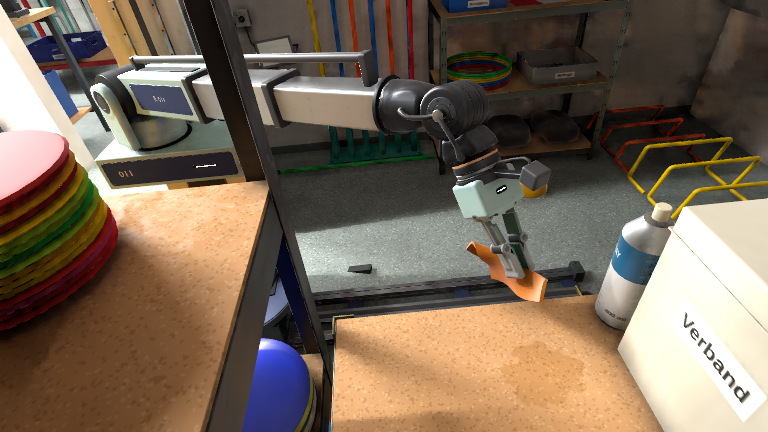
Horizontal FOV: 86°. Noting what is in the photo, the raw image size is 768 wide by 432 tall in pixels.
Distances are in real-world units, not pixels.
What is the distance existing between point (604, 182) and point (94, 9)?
2303 millimetres

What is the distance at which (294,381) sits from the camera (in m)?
0.554

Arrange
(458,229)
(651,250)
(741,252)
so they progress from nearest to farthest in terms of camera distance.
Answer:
(741,252), (651,250), (458,229)

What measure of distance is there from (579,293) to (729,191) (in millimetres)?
1167

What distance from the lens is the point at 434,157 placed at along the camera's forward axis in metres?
2.584

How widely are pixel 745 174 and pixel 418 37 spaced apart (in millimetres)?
1801

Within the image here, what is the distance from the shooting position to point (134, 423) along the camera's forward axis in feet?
0.811

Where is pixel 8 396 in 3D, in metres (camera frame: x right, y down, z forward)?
(-0.243, 0.117, 0.268)

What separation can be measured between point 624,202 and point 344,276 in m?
1.465

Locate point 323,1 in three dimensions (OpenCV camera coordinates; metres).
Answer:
(-0.327, -1.159, 2.239)

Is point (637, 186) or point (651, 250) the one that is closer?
point (651, 250)

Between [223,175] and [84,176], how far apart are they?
739 millimetres

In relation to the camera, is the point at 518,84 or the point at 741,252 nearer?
the point at 741,252

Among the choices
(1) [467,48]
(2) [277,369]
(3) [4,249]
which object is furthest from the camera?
(1) [467,48]

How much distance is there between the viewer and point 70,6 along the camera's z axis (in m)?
6.031

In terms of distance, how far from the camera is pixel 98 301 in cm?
32.8

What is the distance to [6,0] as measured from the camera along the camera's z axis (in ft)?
8.338

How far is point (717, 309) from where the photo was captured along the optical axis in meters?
0.355

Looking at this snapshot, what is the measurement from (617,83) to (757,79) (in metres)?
0.673

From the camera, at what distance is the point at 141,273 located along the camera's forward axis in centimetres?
34.9

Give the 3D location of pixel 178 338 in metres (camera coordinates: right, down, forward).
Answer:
(-0.145, 0.087, 0.293)

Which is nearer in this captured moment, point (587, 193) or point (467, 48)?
point (587, 193)

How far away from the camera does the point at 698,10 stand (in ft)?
7.796
